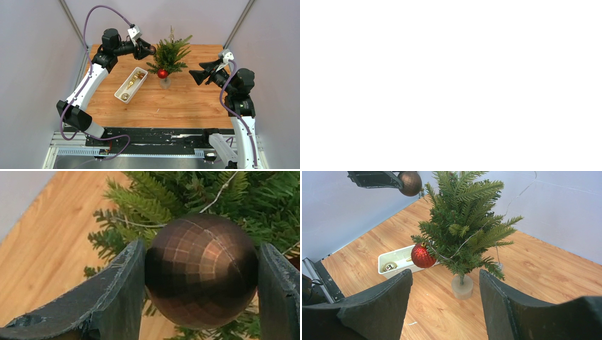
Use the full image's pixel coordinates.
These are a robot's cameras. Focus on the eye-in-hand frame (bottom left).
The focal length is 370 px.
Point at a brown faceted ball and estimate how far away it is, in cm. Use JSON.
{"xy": [201, 270], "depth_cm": 13.3}
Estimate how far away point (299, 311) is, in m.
0.085
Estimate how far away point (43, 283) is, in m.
0.566
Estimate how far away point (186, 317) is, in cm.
13.7
